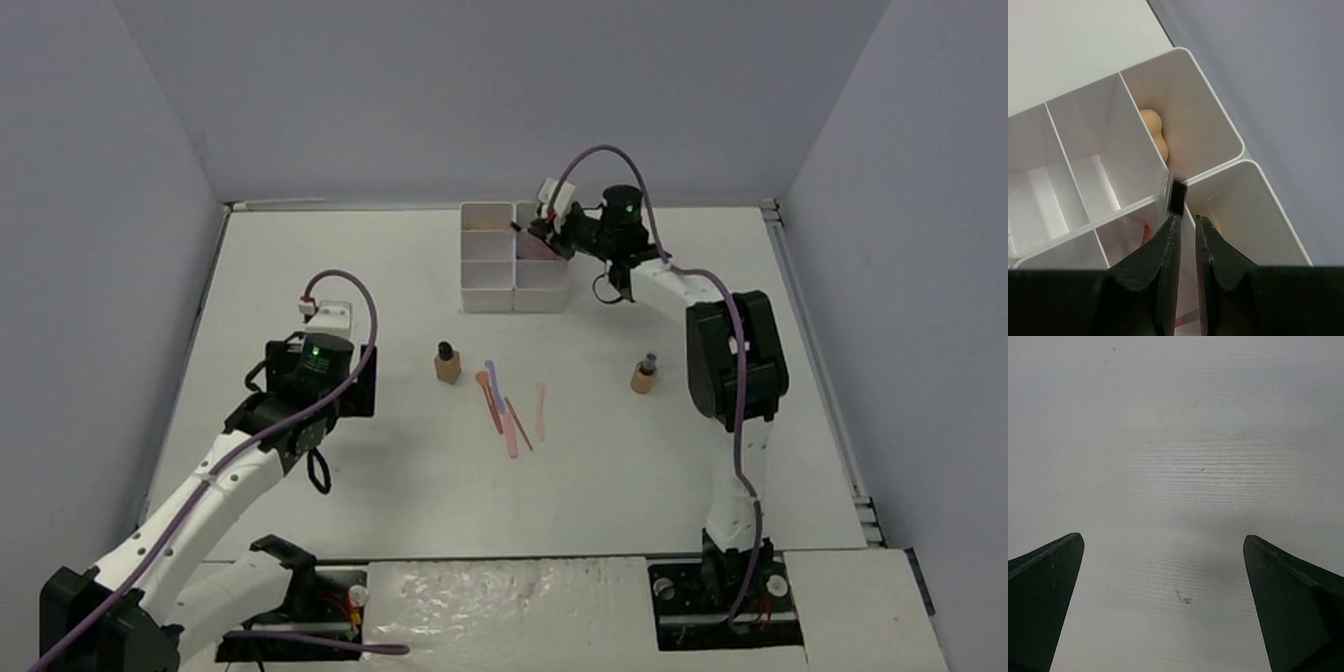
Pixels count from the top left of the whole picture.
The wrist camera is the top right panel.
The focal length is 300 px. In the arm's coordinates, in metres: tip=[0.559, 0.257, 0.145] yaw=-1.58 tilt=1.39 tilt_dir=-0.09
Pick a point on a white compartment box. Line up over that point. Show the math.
White compartment box: pixel (1197, 72)
Spot straight below the gripper: (1125, 274)
Error right in the picture ≈ 0.009 m
Error up in the picture ≈ 0.116 m
Picture right, in the arm's axes = (cos(yaw), sin(yaw)) = (cos(-1.58), sin(-1.58)) = (-0.009, -1.000)
Picture up, in the arm's axes = (-sin(yaw), cos(yaw)) = (1.000, -0.009)
Move = error right × picture right + error up × picture up = 0.009 × (-0.009, -1.000) + 0.116 × (1.000, -0.009) = (0.116, -0.010) m
New position = tip + move = (0.559, 0.257) + (0.116, -0.010) = (0.675, 0.247) m
Distance to move = √(0.116² + (-0.010)²) = 0.116 m
Lined up already (within 0.02 m)? 0.116 ≥ 0.02, so no
